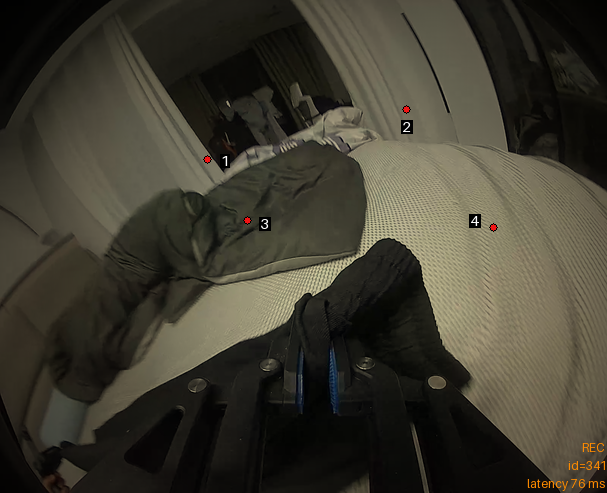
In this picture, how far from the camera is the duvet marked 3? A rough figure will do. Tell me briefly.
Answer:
Looks like 739mm.
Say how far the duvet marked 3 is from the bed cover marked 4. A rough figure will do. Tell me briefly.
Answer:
About 678mm.
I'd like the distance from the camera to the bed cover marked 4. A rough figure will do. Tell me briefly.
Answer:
Depth: 281mm.
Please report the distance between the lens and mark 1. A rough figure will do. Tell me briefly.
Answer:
I'd estimate 1499mm.
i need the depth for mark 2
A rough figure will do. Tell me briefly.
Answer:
About 1474mm.
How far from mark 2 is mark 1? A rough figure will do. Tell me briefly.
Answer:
I get 1604mm.
